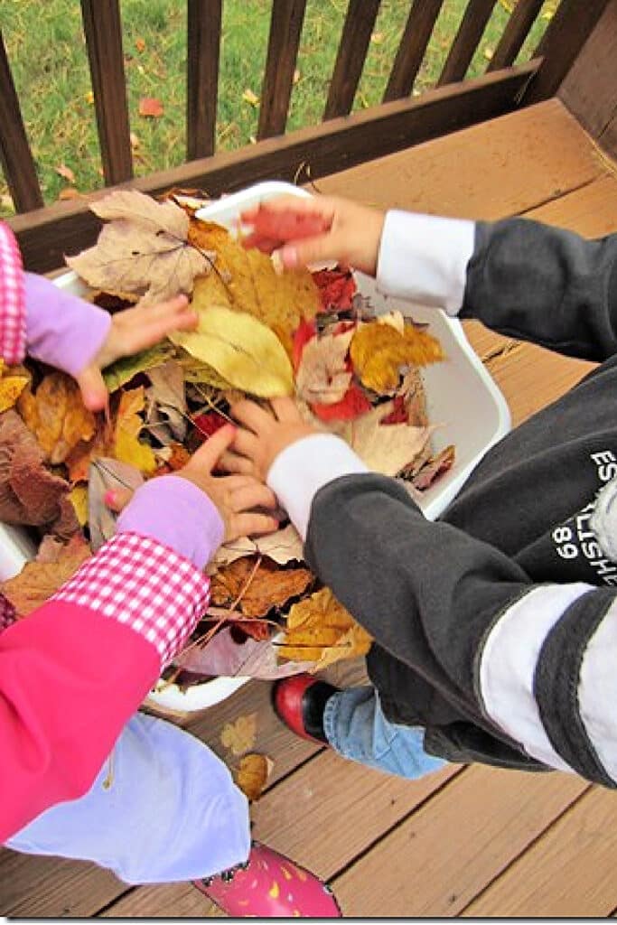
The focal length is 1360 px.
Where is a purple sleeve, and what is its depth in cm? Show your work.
Pixel: (175, 517)
Endpoints: (132, 497), (222, 540)
Span in the image = √((222 - 132)² + (540 - 497)²) = 100 px
True span ≈ 7.2 cm
Distance = focal length · true span / span in the image = 1360 · 7.2 / 100 = 97.9 cm
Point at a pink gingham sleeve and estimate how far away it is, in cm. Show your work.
Pixel: (142, 590)
Endpoints: (82, 566), (200, 614)
Span in the image = √((200 - 82)² + (614 - 566)²) = 127 px
True span ≈ 8.9 cm
Distance = focal length · true span / span in the image = 1360 · 8.9 / 127 = 95.3 cm
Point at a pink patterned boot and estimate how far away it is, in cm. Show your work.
Pixel: (269, 890)
Endpoints: (193, 881), (336, 901)
Span in the image = √((336 - 193)² + (901 - 881)²) = 144 px
True span ≈ 14.0 cm
Distance = focal length · true span / span in the image = 1360 · 14.0 / 144 = 132.2 cm
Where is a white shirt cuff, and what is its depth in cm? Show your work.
Pixel: (310, 472)
Endpoints: (280, 503), (341, 440)
Span in the image = √((341 - 280)² + (503 - 440)²) = 88 px
True span ≈ 6.7 cm
Distance = focal length · true span / span in the image = 1360 · 6.7 / 88 = 103.5 cm
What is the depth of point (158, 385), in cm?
107.1
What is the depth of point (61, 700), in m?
0.899
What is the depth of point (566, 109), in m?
1.790
